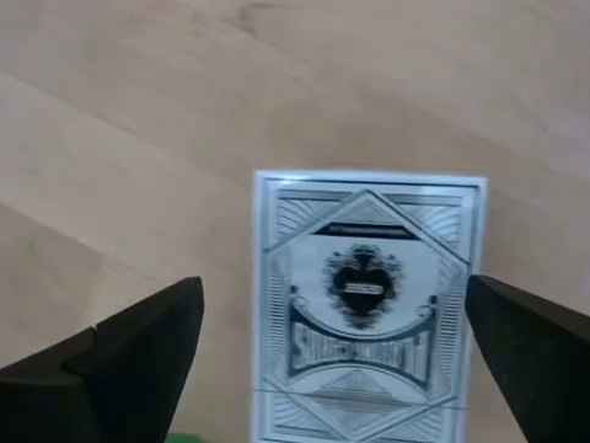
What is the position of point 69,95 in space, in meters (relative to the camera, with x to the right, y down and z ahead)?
(-0.084, -0.047, 0.147)

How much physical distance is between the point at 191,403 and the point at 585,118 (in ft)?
0.557

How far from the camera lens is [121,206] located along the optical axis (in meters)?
0.149

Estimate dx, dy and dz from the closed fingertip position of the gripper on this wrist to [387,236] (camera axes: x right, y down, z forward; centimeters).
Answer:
(1.7, -1.5, 0.8)

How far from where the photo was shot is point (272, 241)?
0.403 feet

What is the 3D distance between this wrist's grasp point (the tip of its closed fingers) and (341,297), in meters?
0.013

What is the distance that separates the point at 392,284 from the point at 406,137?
4.9 centimetres

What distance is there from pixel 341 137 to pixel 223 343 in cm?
8.7

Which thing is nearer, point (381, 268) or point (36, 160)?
point (381, 268)

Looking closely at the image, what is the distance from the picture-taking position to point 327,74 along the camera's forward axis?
13.2 cm

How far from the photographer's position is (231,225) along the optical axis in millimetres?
143

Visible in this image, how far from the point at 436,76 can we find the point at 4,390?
5.15 inches

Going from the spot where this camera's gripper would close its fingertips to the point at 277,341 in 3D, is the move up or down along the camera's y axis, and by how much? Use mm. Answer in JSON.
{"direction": "down", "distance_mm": 19}

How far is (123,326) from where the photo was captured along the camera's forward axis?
7.3 centimetres

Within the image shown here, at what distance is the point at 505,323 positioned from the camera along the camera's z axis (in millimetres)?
87

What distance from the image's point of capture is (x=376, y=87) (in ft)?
0.425

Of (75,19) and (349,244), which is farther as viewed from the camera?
(75,19)

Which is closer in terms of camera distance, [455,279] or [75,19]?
[455,279]

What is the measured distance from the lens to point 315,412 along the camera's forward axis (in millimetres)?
127

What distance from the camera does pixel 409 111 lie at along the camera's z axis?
0.423 feet

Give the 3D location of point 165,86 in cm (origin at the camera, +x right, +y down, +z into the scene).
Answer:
(-4.6, -4.8, 14.1)

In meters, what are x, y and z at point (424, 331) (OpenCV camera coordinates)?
(0.039, 0.033, 0.119)

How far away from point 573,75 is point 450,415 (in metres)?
0.111

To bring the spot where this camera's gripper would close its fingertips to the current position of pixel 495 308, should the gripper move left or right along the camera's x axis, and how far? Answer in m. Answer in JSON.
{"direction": "right", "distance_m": 0.036}

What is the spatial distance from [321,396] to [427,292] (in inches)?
1.86
